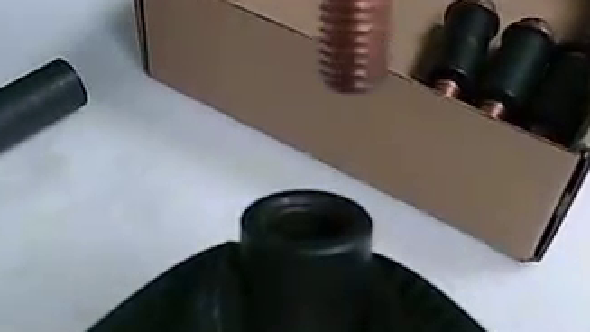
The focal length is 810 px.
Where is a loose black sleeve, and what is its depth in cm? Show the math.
Pixel: (27, 101)
Endpoints: (15, 79), (40, 129)
Size in pixels = sqrt((40 - 15)**2 + (129 - 79)**2) = 56 px
True size ~ 1.8 cm
Distance from the camera = focal length * true size / size in pixels = 810 * 1.8 / 56 = 26.0 cm
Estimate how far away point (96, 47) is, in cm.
30.1
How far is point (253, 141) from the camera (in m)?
0.28
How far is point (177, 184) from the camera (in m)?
0.26
